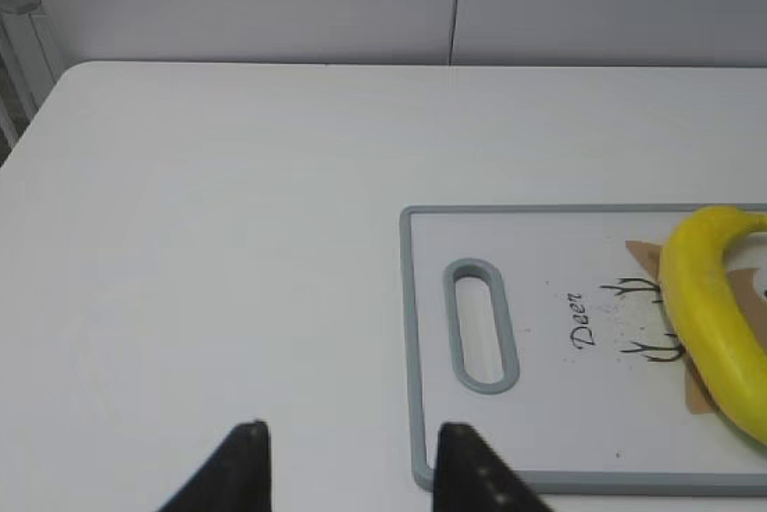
- Do the gripper's fingertips sit within 20 cm of the board located at (543, 438), measured in a straight line?
= Nope
- Looking at this image, is the slot handle located at (481, 326) to the left of the gripper?
= Nope
- In the direction the gripper is pointing, would moving 44 cm take the fingertips beyond the slot handle located at (481, 326)?
= Yep
- To head to the board located at (543, 438), should the slot handle located at (481, 326) move down or up in the image?
= down
